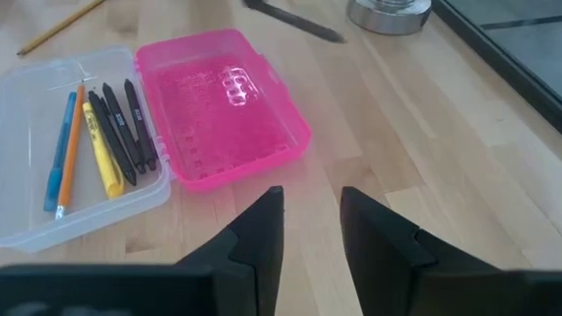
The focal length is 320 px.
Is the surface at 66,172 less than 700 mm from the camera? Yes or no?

yes

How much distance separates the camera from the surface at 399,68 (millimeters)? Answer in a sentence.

The surface at 399,68 appears at a camera distance of 431 mm.

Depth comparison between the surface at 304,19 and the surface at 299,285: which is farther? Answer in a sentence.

Comparing how far the surface at 304,19 and the surface at 299,285 are from the camera, the farther is the surface at 304,19.

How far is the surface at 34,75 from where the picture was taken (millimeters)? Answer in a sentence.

The surface at 34,75 appears at a camera distance of 341 mm.

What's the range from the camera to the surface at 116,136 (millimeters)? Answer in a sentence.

The surface at 116,136 lies at roughly 315 mm from the camera.

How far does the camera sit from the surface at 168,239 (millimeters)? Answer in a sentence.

The depth of the surface at 168,239 is 268 mm.

